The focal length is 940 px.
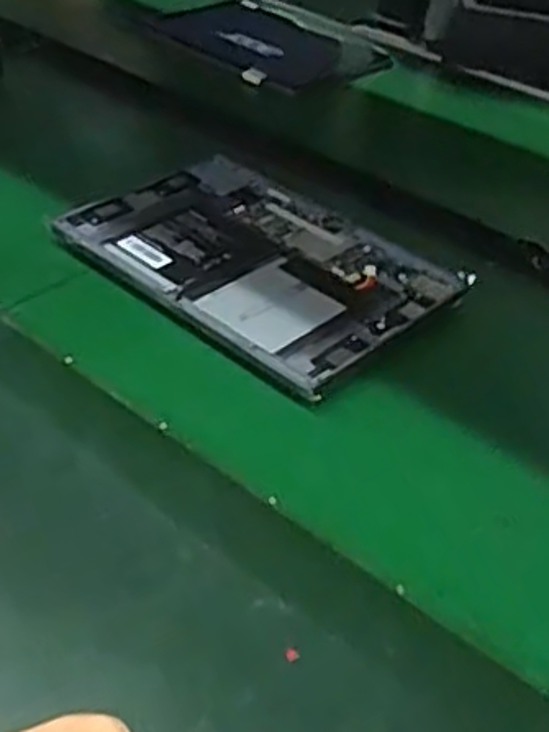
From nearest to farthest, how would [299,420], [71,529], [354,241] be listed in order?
[71,529], [299,420], [354,241]

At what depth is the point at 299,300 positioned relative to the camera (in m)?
0.623

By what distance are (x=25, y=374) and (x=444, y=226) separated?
1.134ft

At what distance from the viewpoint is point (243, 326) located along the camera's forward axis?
599mm

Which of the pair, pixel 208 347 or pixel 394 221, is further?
pixel 394 221

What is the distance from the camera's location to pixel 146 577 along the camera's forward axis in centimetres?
43.9

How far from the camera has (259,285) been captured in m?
0.634

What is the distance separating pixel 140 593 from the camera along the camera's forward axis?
1.420 ft

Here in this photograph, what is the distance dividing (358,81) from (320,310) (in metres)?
0.485

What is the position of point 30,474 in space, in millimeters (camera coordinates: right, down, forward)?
(-125, 55, 496)

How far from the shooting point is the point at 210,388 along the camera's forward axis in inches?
21.91

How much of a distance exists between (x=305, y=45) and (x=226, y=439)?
29.31 inches

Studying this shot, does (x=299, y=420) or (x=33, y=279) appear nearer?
(x=299, y=420)

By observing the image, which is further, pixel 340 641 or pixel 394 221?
pixel 394 221

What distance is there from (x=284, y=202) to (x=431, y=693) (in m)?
0.423

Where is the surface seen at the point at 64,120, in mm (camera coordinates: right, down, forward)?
(-207, -243, 932)

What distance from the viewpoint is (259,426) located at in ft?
1.750

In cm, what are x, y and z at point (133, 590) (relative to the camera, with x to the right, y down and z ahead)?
(-6.3, 10.1, 43.4)

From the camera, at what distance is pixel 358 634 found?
1.406 feet

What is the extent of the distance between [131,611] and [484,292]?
385mm

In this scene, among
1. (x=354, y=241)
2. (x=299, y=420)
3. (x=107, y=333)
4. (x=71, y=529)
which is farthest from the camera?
(x=354, y=241)

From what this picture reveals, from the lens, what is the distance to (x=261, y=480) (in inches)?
20.04

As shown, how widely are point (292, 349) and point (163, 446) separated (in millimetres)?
108
